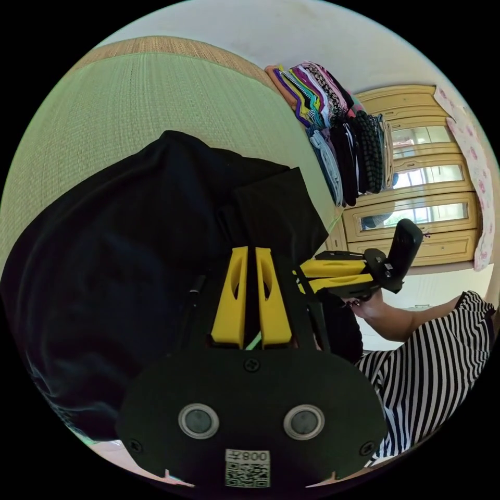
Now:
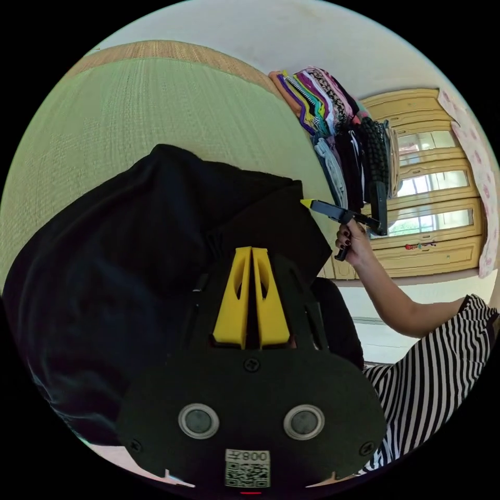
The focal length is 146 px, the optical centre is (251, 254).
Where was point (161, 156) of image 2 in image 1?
[170, 141]
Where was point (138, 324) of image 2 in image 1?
[148, 299]
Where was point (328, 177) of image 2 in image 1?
[323, 168]
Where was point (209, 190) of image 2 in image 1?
[215, 173]
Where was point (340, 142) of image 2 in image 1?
[335, 134]
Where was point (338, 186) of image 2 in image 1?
[333, 177]
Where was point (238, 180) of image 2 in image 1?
[241, 166]
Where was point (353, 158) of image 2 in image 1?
[348, 149]
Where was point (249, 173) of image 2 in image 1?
[250, 159]
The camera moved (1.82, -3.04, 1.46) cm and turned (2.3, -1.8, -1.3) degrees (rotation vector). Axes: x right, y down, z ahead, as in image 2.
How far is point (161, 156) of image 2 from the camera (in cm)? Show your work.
Match in image 1: (170, 141)
Lens distortion: too large to triangulate
Depth by eye: about 17.8 cm
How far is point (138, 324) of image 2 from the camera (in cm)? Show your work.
Match in image 1: (148, 299)
Lens distortion: too large to triangulate
Depth by eye: about 14.9 cm
